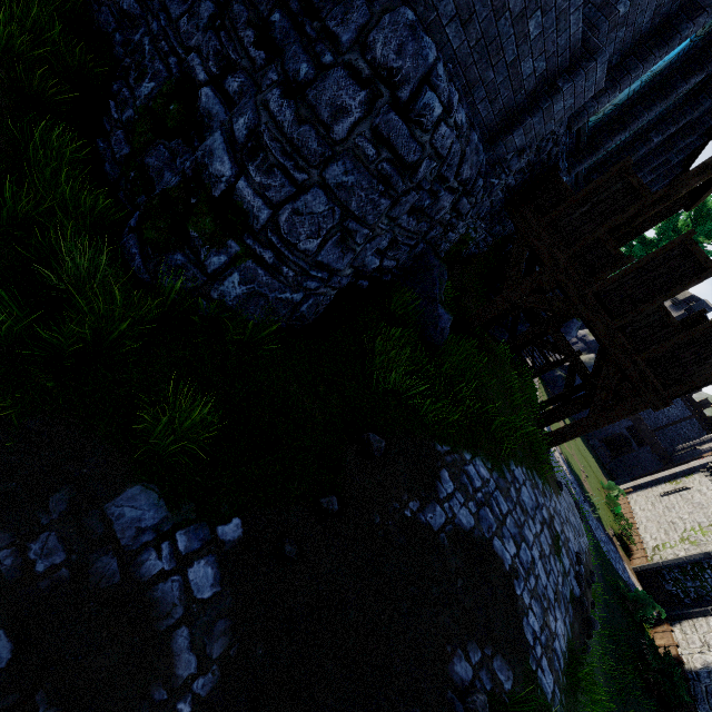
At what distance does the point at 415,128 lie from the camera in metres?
4.11

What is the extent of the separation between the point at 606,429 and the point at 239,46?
49796 millimetres

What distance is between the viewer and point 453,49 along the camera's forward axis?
15.1 feet

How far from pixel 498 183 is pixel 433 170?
356 cm

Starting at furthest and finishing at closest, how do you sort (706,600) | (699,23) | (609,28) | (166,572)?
(706,600) → (699,23) → (609,28) → (166,572)

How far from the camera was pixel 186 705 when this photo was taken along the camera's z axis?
271 cm

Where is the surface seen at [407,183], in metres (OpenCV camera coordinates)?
(0.66, -2.22, 4.56)

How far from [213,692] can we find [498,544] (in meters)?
4.20

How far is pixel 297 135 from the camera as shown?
398cm

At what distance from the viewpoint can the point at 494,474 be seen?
6.22 meters

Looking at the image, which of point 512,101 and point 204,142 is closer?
point 204,142

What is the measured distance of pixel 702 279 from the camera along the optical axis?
765cm

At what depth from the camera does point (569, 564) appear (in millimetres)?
7125

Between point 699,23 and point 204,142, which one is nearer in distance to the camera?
point 204,142

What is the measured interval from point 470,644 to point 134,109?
8780 millimetres

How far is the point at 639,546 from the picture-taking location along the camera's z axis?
26.1 metres

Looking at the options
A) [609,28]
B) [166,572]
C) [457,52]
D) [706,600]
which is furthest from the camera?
[706,600]

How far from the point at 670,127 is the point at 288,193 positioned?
15258mm

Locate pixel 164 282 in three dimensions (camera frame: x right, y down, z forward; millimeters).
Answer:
(-2270, -875, 4211)

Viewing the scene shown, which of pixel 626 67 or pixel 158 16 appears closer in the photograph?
pixel 158 16

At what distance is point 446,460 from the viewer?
5641 millimetres

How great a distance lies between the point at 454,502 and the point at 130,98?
8.06 meters

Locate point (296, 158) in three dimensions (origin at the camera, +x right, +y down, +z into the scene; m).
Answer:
(-0.68, -2.25, 4.05)
